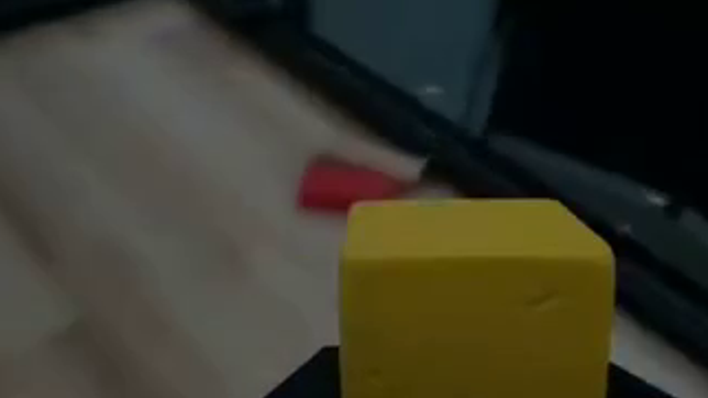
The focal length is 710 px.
From where this photo was taken, how far away is pixel (330, 14)? Answer: 8.3 ft.
From where this photo was taken, how far away is pixel (328, 20)? Answer: 8.2 ft.
From where this photo was taken, how far away is pixel (669, 205)? Answer: 6.0 ft.
From where this photo was taken, how far away is pixel (95, 130)? Answer: 1.7 ft.
From where this photo was taken, how far away is pixel (546, 152)? Answer: 6.6 ft.
